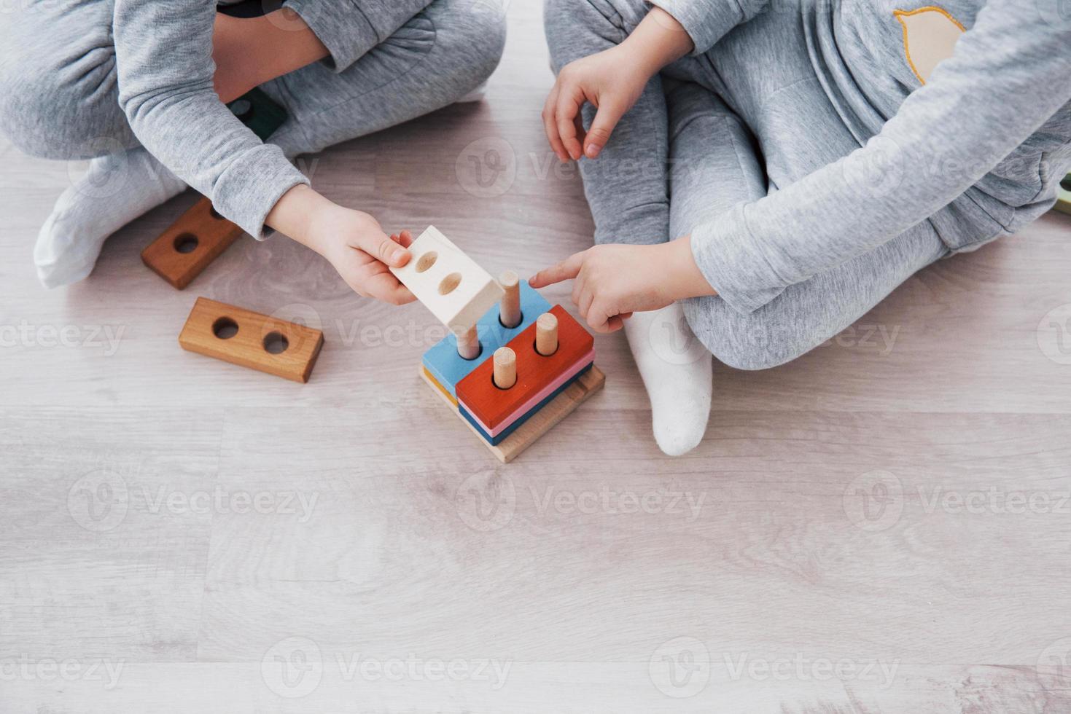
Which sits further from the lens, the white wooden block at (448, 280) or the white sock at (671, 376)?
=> white sock
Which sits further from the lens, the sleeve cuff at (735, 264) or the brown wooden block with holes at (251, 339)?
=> brown wooden block with holes
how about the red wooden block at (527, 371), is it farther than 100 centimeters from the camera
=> no
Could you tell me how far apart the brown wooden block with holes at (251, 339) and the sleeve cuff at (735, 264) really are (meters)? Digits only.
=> 0.419
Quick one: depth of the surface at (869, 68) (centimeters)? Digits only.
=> 83.4
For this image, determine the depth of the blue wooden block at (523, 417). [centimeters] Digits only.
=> 88.9
